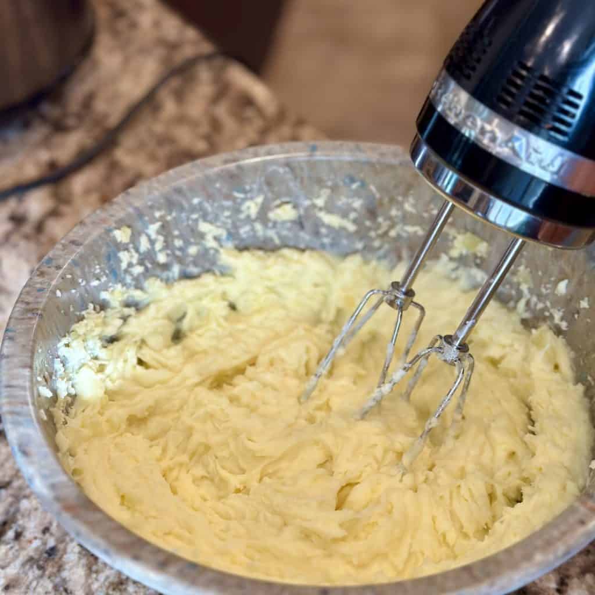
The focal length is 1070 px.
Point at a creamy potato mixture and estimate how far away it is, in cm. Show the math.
Location: (311, 462)
Edges: (61, 395), (586, 457)
Span in the image = √((586 - 61)² + (457 - 395)²) = 529 px
True span ≈ 26.0 cm
Distance from the camera = focal length · true span / span in the image = 1070 · 26.0 / 529 = 52.6 cm
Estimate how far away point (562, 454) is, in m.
0.507
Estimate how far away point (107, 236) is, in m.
0.535
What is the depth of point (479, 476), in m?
0.511
